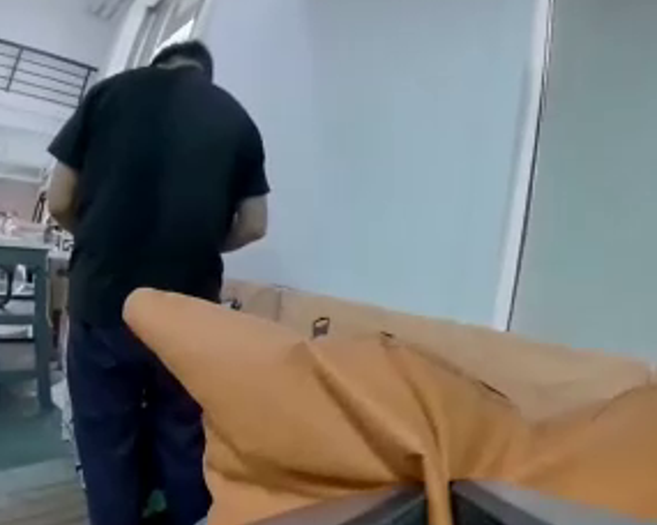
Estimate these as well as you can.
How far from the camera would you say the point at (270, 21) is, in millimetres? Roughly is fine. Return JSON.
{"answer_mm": 1817}
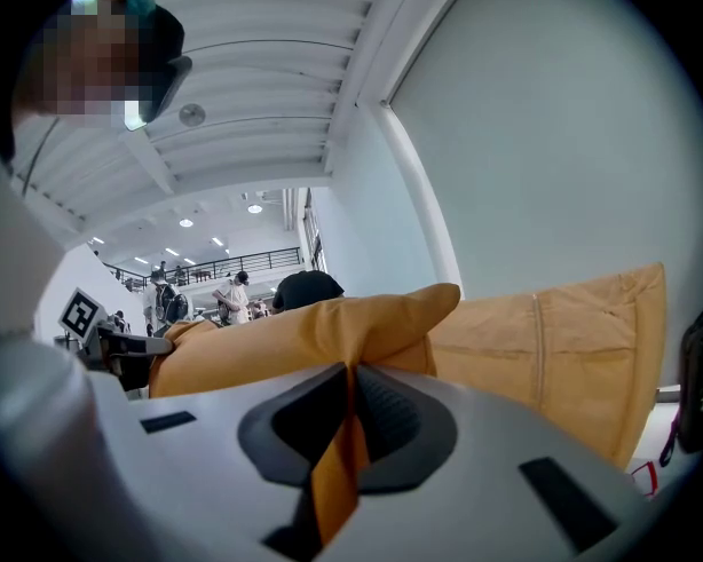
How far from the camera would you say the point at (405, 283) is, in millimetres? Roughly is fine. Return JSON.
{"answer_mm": 1088}
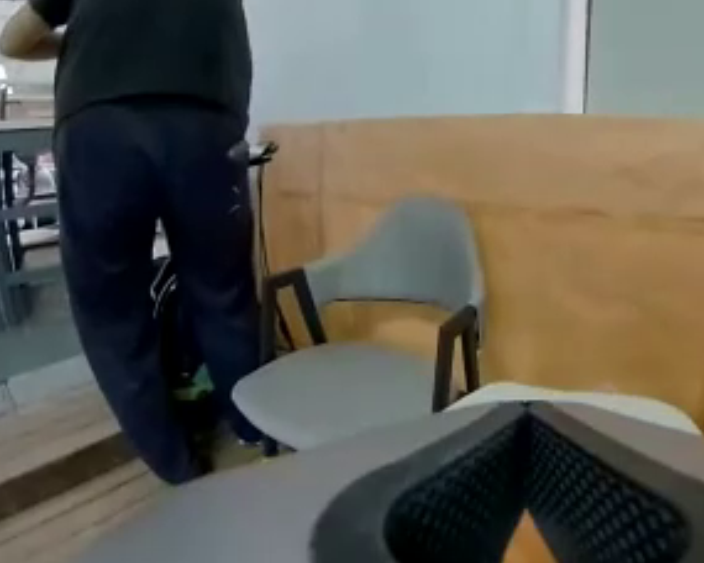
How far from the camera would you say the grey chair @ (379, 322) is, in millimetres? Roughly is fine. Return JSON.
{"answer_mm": 1197}
